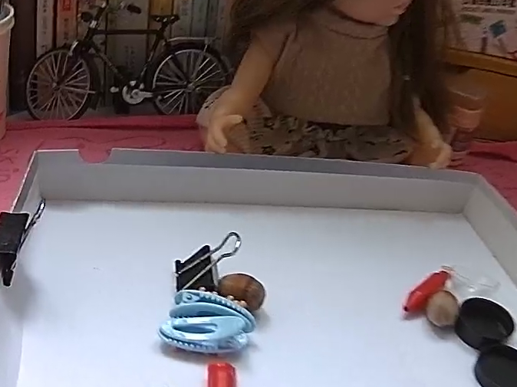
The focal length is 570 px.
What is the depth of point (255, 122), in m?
0.416
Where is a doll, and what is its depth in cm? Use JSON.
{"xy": [353, 43], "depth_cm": 38.2}
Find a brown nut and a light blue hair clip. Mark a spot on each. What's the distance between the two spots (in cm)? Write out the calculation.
Brown nut: at (244, 290), depth ≈ 27.3 cm
Light blue hair clip: at (205, 324), depth ≈ 25.4 cm
Difference in the image plane ≈ 2.2 cm
Depth difference = 27.3 - 25.4 = 1.9 cm
Distance = sqrt(difference in the image plane^2 + depth difference^2) = sqrt(2.2^2 + 1.9^2) = 2.9 cm
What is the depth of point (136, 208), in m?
0.340
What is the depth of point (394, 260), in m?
0.344
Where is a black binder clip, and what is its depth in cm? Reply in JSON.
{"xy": [200, 263], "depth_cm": 28.6}
